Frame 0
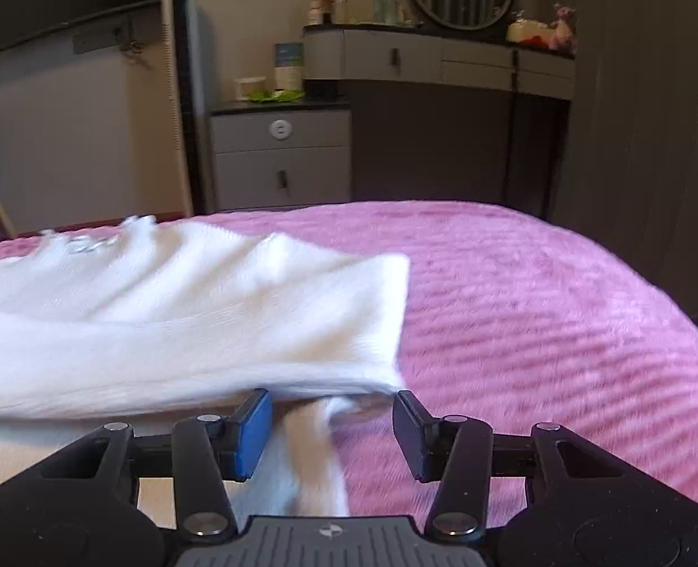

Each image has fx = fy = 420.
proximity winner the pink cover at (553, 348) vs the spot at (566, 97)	The pink cover at (553, 348).
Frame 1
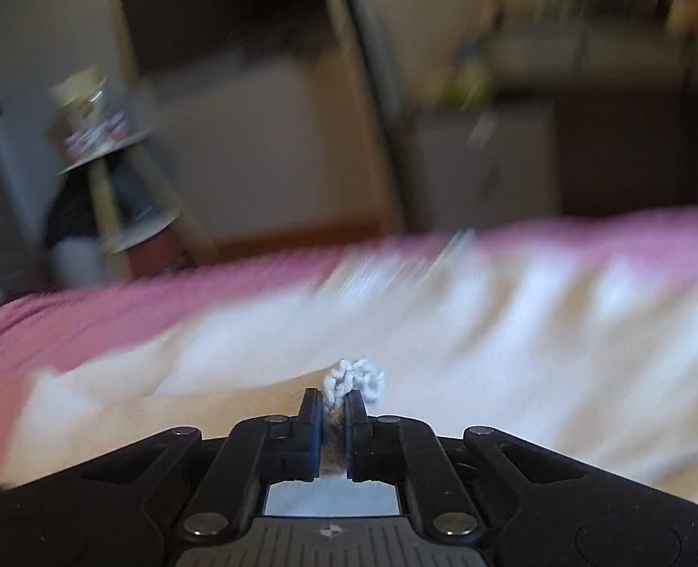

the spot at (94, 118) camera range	146.8 centimetres.
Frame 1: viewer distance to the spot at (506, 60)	106.6 centimetres.
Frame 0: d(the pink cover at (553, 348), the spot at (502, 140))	157.9 centimetres.
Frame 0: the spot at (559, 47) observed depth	118.3 centimetres.
